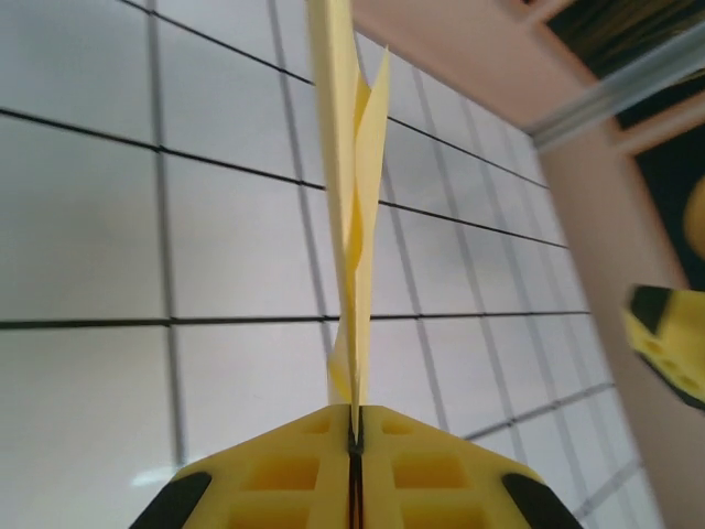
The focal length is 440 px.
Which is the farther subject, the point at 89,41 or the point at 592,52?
the point at 592,52

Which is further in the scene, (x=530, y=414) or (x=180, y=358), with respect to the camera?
(x=530, y=414)

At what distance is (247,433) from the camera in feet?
0.737

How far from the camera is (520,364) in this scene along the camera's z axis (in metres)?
0.440

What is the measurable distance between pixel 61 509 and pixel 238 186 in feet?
0.605

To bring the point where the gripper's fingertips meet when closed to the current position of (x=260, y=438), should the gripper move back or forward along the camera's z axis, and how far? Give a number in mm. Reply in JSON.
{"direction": "back", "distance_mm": 19}

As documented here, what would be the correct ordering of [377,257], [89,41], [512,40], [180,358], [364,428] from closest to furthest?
[364,428] < [180,358] < [89,41] < [377,257] < [512,40]

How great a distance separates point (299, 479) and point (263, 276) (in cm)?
20.0

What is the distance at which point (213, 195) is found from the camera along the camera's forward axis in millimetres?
259

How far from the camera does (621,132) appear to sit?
26.90 inches

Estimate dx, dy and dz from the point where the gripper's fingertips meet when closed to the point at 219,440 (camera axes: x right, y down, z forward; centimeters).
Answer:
(-6.6, 5.1, 12.0)

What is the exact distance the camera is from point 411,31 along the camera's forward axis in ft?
1.605

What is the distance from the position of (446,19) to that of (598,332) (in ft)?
1.538

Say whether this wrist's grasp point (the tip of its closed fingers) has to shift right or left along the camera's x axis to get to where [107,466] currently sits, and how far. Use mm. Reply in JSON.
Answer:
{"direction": "left", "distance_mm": 102}

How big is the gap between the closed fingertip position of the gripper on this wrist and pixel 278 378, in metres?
0.162

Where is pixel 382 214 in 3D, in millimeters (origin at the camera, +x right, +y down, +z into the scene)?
(27, -44, 366)

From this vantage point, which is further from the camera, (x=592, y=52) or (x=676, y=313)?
(x=592, y=52)

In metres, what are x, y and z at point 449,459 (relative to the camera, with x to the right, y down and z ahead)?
(0.016, 0.031, 0.069)

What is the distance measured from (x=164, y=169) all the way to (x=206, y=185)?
0.025 metres

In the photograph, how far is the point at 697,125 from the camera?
61.6 cm

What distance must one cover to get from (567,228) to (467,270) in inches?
13.64

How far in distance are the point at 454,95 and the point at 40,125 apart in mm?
472

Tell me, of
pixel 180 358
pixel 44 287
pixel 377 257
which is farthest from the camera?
pixel 377 257

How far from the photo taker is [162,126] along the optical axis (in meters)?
0.251

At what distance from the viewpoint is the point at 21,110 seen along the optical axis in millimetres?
203

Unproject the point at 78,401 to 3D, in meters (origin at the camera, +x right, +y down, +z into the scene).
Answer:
(-0.114, 0.056, 0.180)

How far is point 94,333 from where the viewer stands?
19.2 cm
